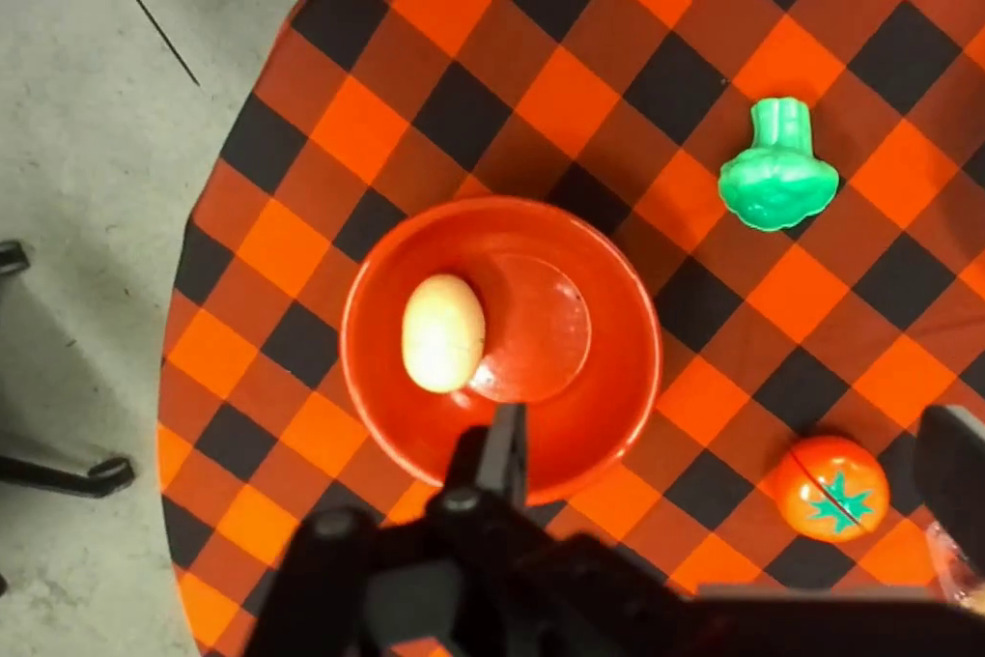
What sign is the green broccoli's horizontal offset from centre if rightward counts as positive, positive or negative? positive
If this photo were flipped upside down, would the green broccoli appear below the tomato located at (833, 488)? yes
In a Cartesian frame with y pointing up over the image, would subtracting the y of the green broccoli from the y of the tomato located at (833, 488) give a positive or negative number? negative
